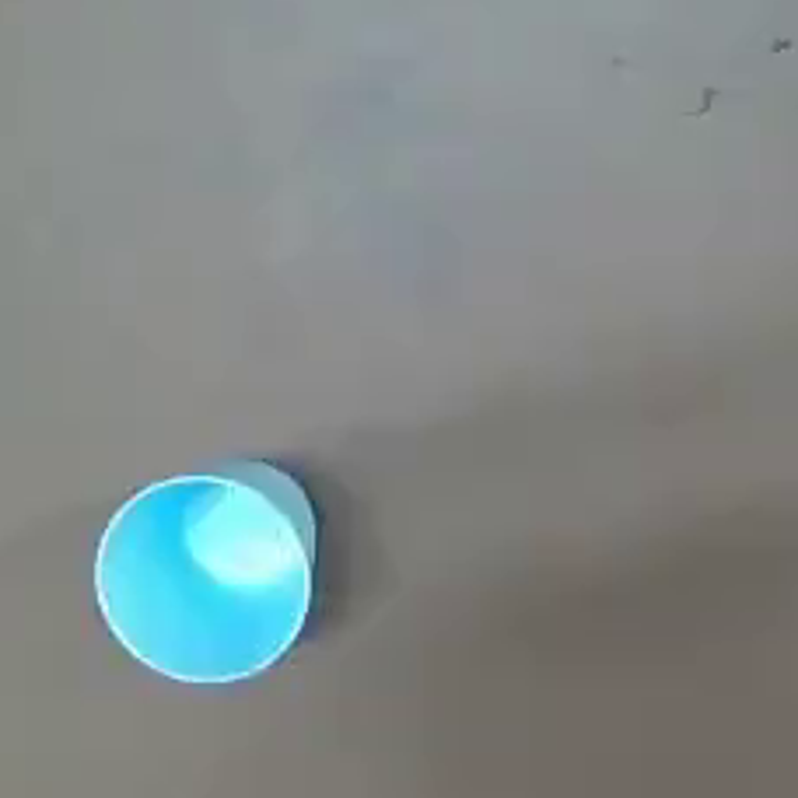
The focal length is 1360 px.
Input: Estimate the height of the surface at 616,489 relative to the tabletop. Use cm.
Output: 0.0 centimeters
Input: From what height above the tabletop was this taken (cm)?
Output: 53.9 centimeters
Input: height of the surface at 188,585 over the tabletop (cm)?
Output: 2.3 centimeters
